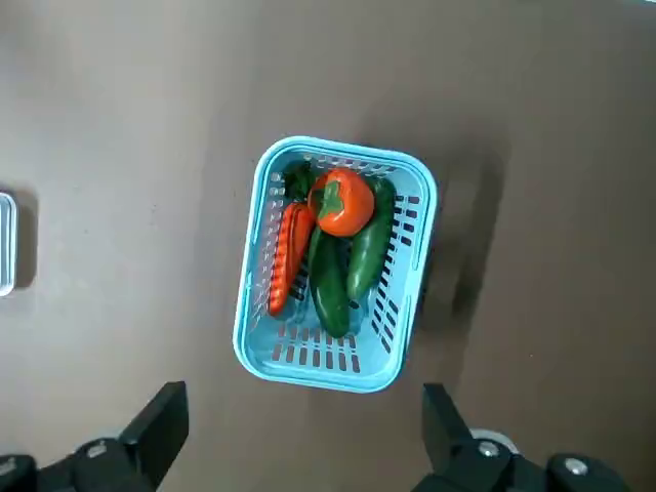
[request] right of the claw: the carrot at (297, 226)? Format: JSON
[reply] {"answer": false}
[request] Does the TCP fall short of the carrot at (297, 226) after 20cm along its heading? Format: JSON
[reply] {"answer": true}
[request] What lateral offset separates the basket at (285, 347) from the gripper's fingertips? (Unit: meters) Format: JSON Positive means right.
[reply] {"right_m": -0.050}
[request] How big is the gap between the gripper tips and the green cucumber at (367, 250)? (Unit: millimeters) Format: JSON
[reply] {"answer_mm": 405}
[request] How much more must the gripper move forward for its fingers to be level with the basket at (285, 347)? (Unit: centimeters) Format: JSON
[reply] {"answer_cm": 34.8}
